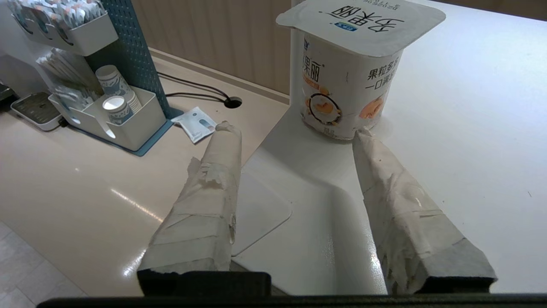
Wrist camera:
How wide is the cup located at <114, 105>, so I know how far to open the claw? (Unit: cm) 5.2 centimeters
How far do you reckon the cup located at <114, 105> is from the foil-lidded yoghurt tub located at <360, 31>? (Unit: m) Just about 0.726 meters.
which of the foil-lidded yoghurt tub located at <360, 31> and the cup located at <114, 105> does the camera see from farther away the cup
